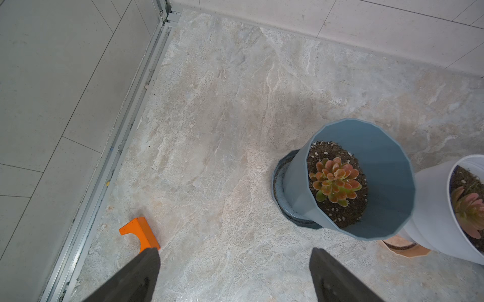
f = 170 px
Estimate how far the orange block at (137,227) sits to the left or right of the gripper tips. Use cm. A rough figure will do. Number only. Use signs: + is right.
-15
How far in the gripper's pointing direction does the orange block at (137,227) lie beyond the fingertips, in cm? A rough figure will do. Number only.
13
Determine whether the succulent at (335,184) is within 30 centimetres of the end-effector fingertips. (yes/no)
Yes
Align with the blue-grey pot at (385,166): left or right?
right
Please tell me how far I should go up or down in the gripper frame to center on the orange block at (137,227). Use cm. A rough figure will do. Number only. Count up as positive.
-12
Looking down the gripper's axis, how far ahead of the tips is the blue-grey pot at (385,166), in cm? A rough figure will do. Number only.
14
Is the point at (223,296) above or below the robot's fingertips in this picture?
Below
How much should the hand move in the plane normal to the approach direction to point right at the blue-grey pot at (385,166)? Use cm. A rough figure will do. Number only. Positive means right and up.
21, -3
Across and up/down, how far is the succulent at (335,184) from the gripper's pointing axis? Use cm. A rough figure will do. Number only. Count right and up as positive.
14, -5
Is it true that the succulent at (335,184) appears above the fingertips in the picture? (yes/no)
Yes
